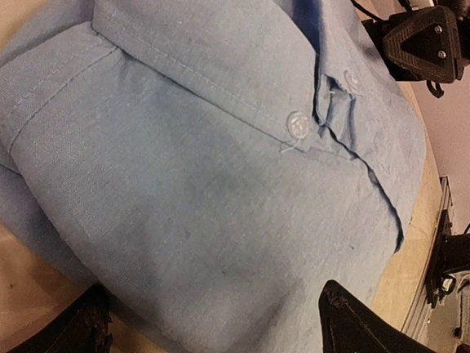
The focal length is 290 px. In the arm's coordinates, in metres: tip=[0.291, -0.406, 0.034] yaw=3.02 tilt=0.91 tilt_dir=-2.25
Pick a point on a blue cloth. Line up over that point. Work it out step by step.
Blue cloth: pixel (161, 136)
Where the gripper would land: (213, 300)
Offset right in the image: about -0.020 m
Offset up in the image: about 0.058 m
Image right, in the arm's axes = (cos(yaw), sin(yaw)) = (cos(3.02), sin(3.02)) = (-0.993, 0.121)
Image up, in the arm's axes = (-sin(yaw), cos(yaw)) = (-0.121, -0.993)
Move = offset right * image right + offset up * image up = -0.020 * (-0.993, 0.121) + 0.058 * (-0.121, -0.993) = (0.013, -0.060) m
Target = tip + move = (0.291, -0.406) + (0.013, -0.060) = (0.304, -0.466) m
Distance to move = sqrt(0.013^2 + (-0.060)^2) = 0.061 m
Lined up already (within 0.02 m)? 0.061 >= 0.02, so no
